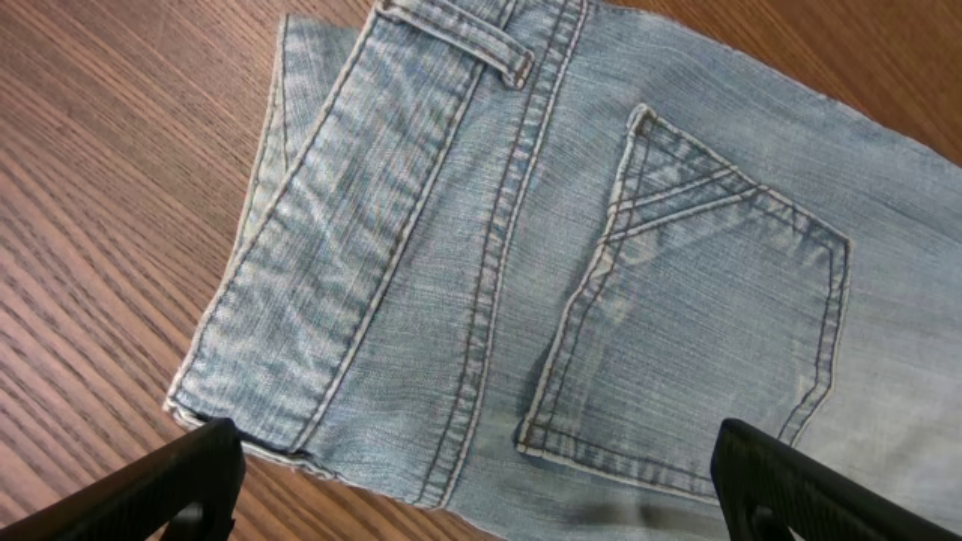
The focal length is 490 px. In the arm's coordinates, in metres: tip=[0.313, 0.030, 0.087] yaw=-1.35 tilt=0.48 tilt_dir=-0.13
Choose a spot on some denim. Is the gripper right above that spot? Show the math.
Denim: at (592, 247)
Spot straight below the gripper: (433, 354)
Offset right in the image ≈ 0.066 m
Offset up in the image ≈ 0.044 m
Image right, in the arm's axes = (cos(yaw), sin(yaw)) = (cos(-1.35), sin(-1.35)) = (0.219, -0.976)
Image up, in the arm's axes = (-sin(yaw), cos(yaw)) = (0.976, 0.219)
Move = offset right × image right + offset up × image up = 0.066 × (0.219, -0.976) + 0.044 × (0.976, 0.219) = (0.057, -0.055) m
Goal = tip + move = (0.313, 0.030) + (0.057, -0.055) = (0.370, -0.025) m
Length of the move = √(0.057² + (-0.055)²) = 0.079 m
Lined up (within 0.02 m)? 0.079 ≥ 0.02, so no
